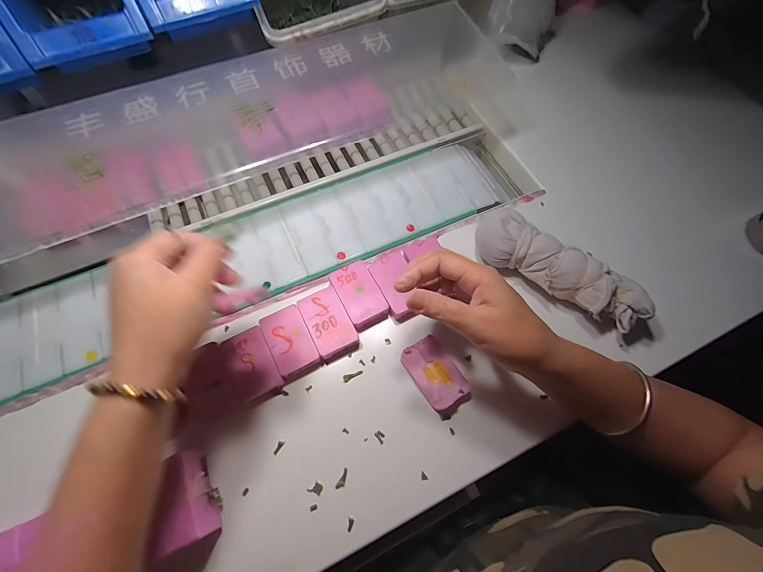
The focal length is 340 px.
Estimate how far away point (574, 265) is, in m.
0.358
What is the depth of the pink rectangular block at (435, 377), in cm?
35.6
